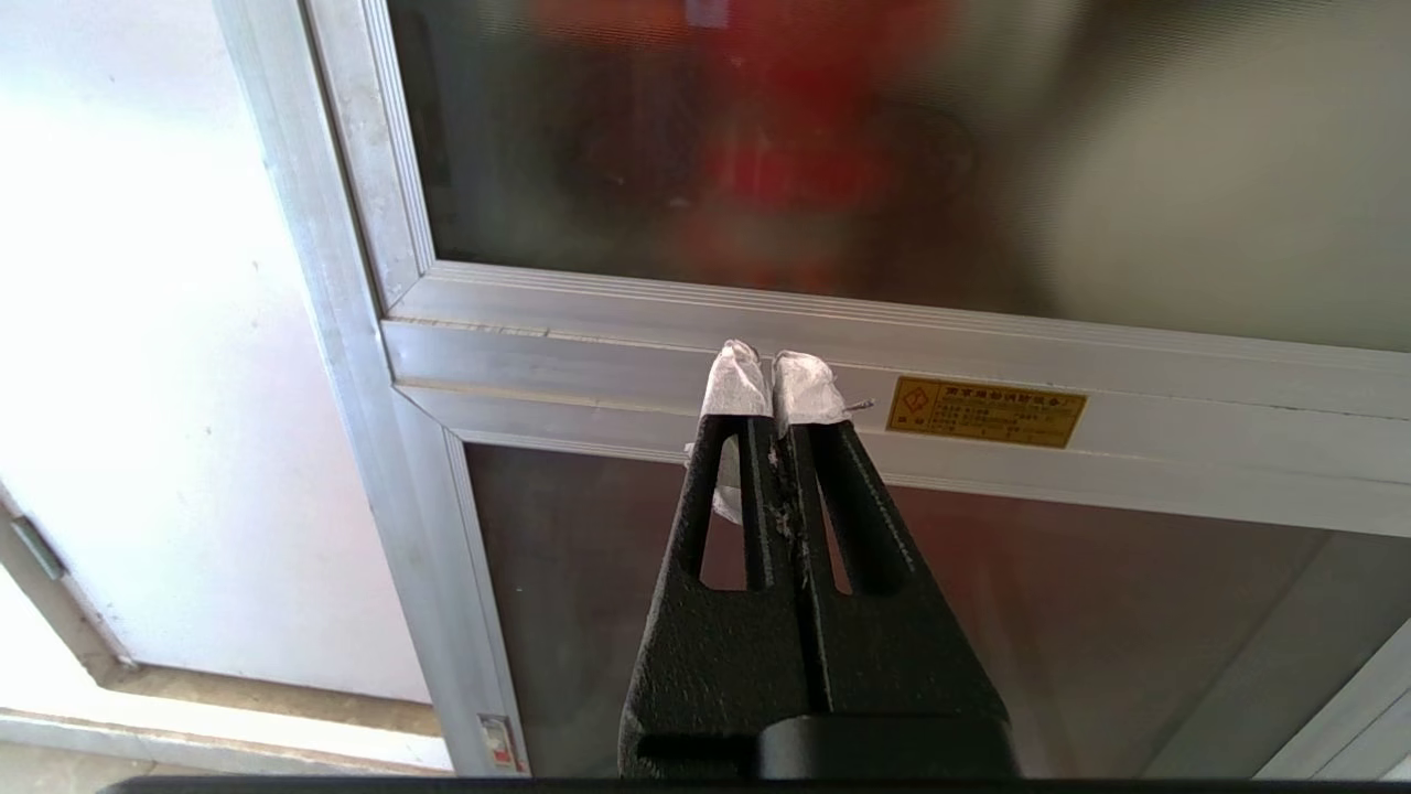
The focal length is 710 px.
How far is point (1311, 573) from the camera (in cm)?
39.0
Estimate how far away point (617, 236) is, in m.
0.331
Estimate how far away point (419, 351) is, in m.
0.370
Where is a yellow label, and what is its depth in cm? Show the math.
Location: (988, 411)
Edges: (892, 402), (1076, 422)
Size in pixels = sqrt((1076 - 892)**2 + (422 - 402)**2) = 185 px
Actual size ~ 9.2 cm
Depth = focal length * actual size / size in pixels = 710 * 9.2 / 185 = 35.3 cm
